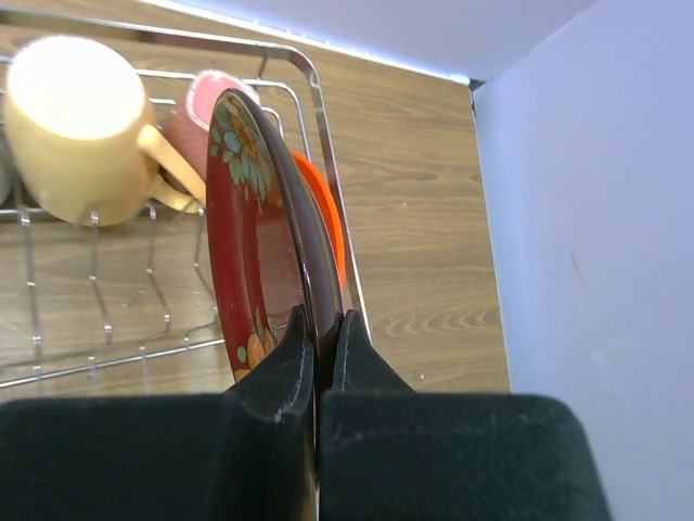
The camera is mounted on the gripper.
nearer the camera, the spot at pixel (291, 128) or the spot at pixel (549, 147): spot at pixel (291, 128)
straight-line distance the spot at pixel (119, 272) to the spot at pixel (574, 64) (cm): 49.4
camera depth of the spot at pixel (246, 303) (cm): 22.0
